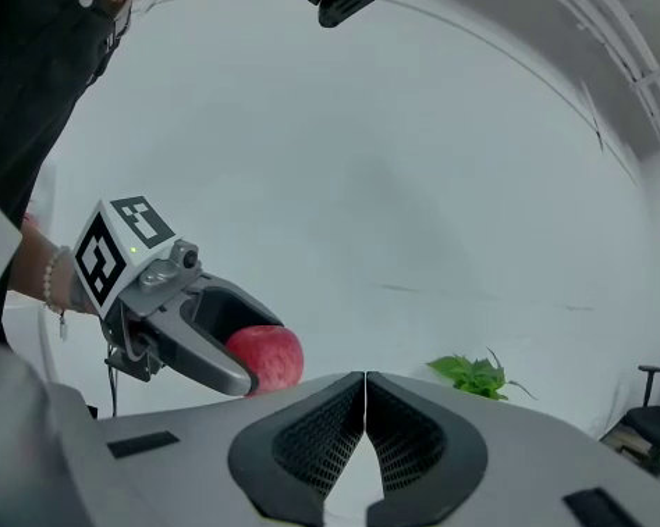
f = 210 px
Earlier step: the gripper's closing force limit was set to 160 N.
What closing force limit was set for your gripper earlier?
The closing force limit was set to 160 N.

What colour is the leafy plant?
Green.

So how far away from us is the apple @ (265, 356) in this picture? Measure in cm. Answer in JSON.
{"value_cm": 16.5}

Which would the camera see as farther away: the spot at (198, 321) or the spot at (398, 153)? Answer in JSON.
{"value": "spot at (398, 153)"}

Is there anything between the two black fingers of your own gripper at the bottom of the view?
No, my gripper's fingers don't appear to be holding anything.

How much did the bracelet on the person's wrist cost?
I can't tell from the photo.

